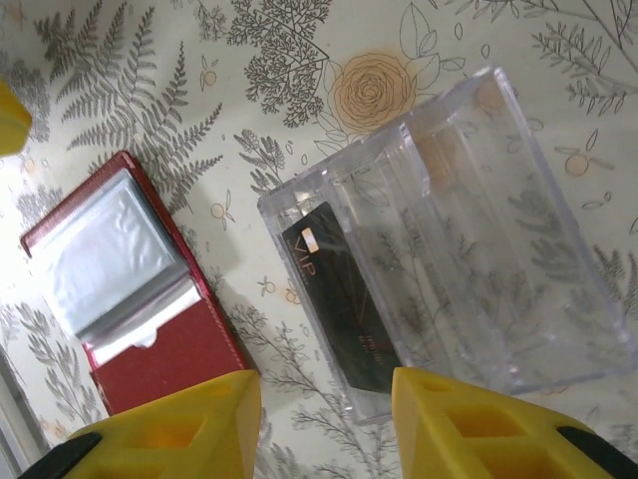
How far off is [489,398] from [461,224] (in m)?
0.12

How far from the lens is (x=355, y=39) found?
0.19m

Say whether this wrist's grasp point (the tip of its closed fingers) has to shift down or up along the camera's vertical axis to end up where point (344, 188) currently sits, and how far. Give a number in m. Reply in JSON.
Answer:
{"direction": "up", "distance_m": 0.061}

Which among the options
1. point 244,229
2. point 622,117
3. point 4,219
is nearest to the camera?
point 622,117

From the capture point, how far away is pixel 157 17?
0.726 feet

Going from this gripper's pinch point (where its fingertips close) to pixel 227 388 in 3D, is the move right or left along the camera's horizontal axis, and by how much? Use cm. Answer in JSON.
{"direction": "left", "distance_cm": 2.1}

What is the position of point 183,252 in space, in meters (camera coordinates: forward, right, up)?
(0.225, -0.080, -0.008)

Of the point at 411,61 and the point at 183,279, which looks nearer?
the point at 411,61

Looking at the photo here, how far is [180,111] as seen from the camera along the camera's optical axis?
0.22m

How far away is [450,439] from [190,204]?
0.645 ft

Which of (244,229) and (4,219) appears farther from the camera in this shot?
(4,219)

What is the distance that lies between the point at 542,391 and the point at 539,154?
110 millimetres

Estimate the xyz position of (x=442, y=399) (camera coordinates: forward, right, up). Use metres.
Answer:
(0.073, 0.023, -0.030)

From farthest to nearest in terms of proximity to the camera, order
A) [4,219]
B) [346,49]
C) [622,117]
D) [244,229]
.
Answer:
[4,219] → [244,229] → [346,49] → [622,117]

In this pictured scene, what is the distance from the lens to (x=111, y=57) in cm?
23.2

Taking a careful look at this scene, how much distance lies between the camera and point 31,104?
251 mm

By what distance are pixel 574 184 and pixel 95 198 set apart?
0.25 meters

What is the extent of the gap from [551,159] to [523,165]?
12 mm

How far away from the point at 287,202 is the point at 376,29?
9.6 cm

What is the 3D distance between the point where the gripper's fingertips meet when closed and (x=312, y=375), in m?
0.12

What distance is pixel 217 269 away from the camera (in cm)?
22.3

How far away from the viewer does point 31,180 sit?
0.841 feet

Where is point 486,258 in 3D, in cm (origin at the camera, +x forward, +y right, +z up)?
(18.2, 7.7, -0.9)

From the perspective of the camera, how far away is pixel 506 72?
17.4 cm

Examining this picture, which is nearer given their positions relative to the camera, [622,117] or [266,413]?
[622,117]

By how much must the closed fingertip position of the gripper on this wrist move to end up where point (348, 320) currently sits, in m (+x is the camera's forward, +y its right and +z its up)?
(0.073, 0.010, 0.001)

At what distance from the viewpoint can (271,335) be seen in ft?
0.71
